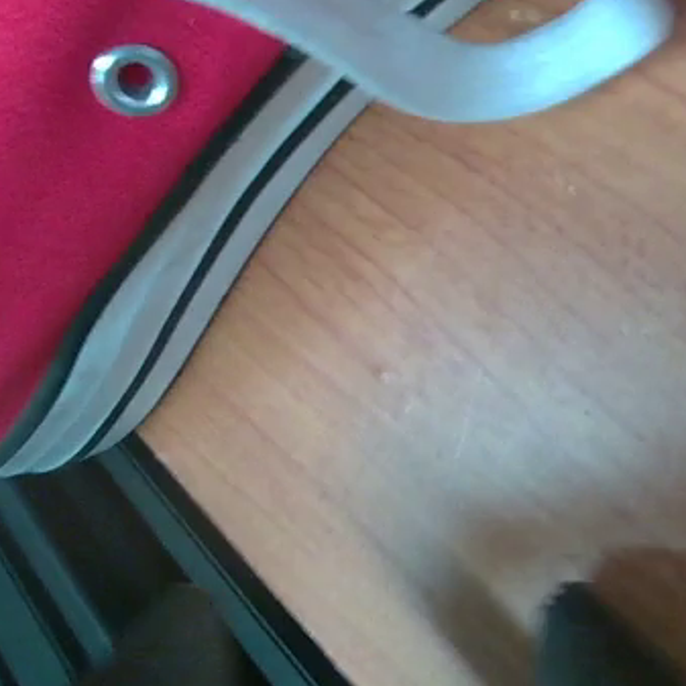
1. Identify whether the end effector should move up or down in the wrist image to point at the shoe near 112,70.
Up in the wrist-cam view.
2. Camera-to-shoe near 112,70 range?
Looks like 8.1 cm.
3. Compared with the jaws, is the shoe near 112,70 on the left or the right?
Looks like left.
